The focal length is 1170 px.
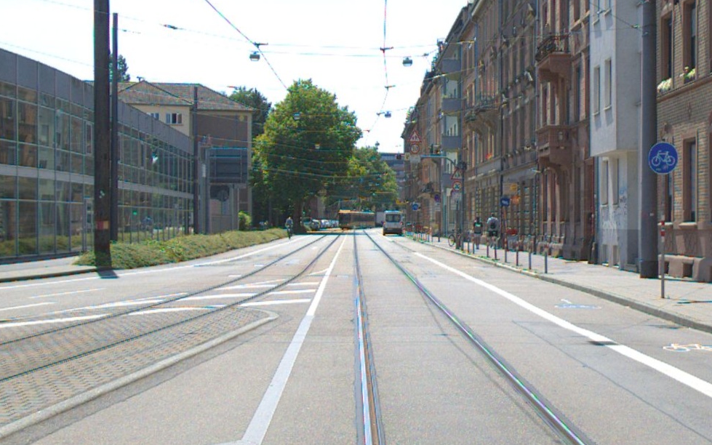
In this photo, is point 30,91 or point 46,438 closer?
point 46,438

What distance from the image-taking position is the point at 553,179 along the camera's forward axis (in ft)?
161

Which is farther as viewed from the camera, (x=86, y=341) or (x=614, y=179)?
(x=614, y=179)

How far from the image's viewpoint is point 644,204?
2934 cm

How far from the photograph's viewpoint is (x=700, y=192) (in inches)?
1083

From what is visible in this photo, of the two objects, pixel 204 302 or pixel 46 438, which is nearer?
pixel 46 438

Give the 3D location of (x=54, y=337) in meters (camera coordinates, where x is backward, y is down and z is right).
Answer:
(-15.52, 1.42, -3.86)

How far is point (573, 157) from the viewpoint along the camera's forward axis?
44017 millimetres

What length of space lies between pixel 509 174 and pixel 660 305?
42.1 m

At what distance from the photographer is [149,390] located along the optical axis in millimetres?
10663

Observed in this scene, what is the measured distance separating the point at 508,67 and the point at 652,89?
33585 mm

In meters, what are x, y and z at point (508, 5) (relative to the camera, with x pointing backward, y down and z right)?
(-62.30, -11.05, 8.13)

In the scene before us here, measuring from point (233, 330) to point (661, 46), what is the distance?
61.2ft

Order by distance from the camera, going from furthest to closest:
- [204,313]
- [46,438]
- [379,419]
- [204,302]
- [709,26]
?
[709,26] > [204,302] > [204,313] > [379,419] > [46,438]

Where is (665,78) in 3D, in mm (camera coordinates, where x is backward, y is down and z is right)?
(-31112, -3724, 8355)

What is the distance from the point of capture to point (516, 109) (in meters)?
59.2

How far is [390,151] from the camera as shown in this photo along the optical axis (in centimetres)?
6549

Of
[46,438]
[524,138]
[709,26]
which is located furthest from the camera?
[524,138]

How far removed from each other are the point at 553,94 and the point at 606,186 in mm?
9605

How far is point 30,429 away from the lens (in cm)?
865

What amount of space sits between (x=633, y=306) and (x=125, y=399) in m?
13.6

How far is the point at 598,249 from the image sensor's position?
39.3 meters

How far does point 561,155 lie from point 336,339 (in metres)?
30.6
